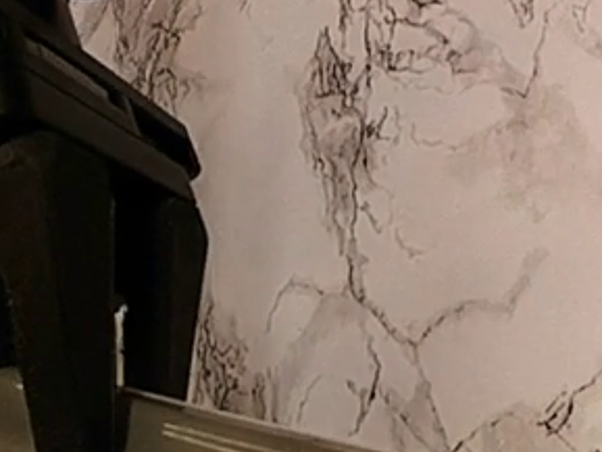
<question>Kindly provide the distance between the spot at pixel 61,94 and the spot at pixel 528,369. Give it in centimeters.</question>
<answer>~17 centimeters</answer>
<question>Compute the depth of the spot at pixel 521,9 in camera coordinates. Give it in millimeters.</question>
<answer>~263 millimeters</answer>
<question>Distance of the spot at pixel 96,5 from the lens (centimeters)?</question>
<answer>~47 centimeters</answer>
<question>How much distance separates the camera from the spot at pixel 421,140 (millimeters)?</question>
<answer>~271 millimeters</answer>
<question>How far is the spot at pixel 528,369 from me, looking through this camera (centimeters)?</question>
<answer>~22 centimeters</answer>
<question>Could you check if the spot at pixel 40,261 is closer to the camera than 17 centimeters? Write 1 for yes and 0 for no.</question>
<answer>1</answer>
